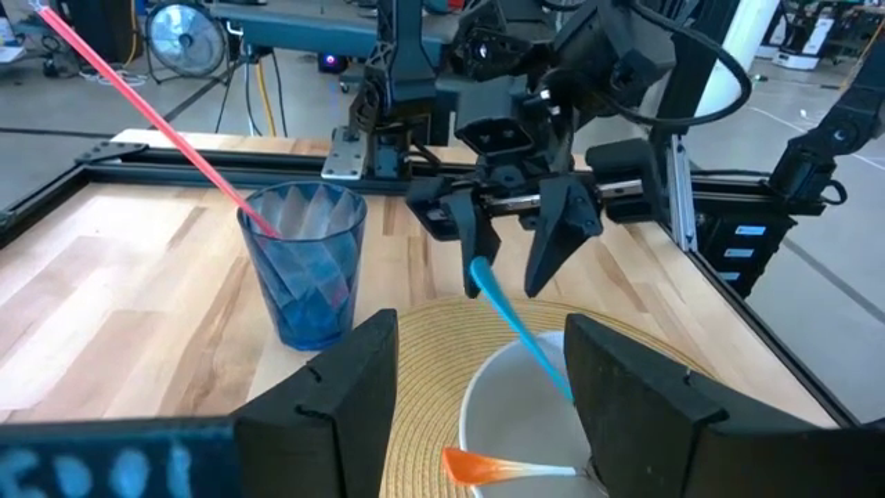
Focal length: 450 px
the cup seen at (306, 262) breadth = 0.08 m.
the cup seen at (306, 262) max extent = 0.13 m.
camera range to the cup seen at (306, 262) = 0.30 m.
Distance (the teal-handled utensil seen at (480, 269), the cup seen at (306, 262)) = 0.12 m.
